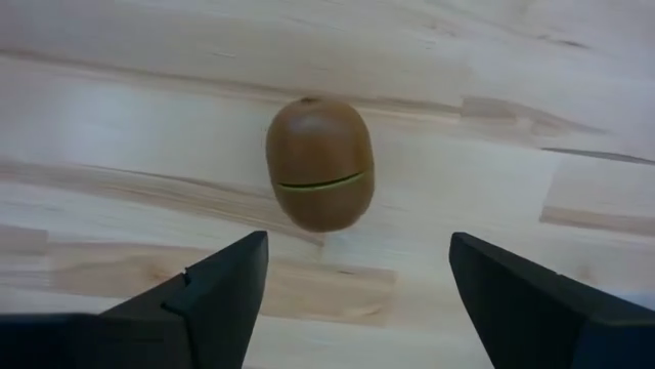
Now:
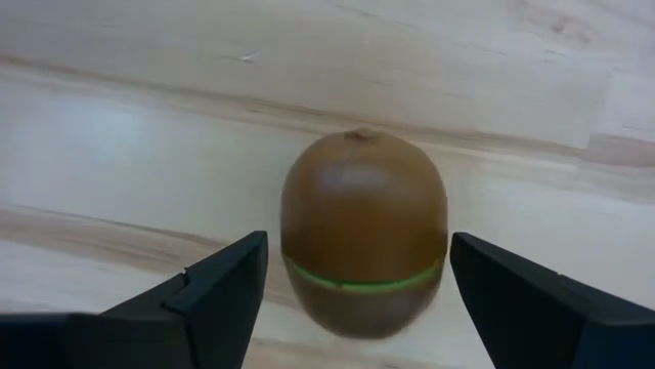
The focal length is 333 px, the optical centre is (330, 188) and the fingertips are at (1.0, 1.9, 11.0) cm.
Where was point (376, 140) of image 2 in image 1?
[319, 101]
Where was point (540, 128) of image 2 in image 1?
[429, 94]
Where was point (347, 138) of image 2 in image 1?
[302, 102]
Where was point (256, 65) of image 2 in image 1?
[237, 59]
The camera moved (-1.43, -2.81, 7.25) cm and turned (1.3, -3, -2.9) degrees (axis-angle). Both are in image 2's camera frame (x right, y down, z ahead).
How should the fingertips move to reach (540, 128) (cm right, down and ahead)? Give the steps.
In image 1: (429, 94)
Lens distortion: small
Corrected for the turn = (429, 94) rotated by (-1.3, 3, 2.9) degrees = (452, 106)
Disparity in x = 452 − 540 = -88 px
Pixels from centre = 452 − 330 = 122 px
Depth = (focal length × move right − pixels from centre × move ahead) / disparity = (333 × (-1.43) − 122 × 7.25) / (-88) = (-476.19 − 884.5) / (-88) = -1360.69 / (-88) = 15.5 cm
Right of the camera = (x − centre x) × depth / focal length = (540 − 330) × 15.5 / 333 = 9.8 cm
Down from the camera = (y − centre y) × depth / focal length = (128 − 188) × 15.5 / 333 = -2.8 cm
From the fingertips = (right, down, depth) − fingertips = (9.8, -2.8, 15.5) − (1.0, 1.9, 11.0) = (8.8, -4.7, 4.5) cm
Would the fingertips close on that exact spot? no
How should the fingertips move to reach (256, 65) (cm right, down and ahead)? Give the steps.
In image 1: (237, 59)
Lens distortion: small
Corrected for the turn = (237, 59) rotated by (-1.3, 3, 2.9) degrees = (263, 65)
Disparity in x = 263 − 256 = 7 px, too small to triangulate
Depth by eye ≈ 13.8 cm
Right of the camera = (x − centre x) × depth / focal length = (256 − 330) × 13.8 / 333 = -3.1 cm
Down from the camera = (y − centre y) × depth / focal length = (65 − 188) × 13.8 / 333 = -5.1 cm
From the fingertips = (right, down, depth) − fingertips = (-3.1, -5.1, 13.8) − (1.0, 1.9, 11.0) = (-4.1, -7.0, 2.8) cm
Would the fingertips close on that exact spot? no
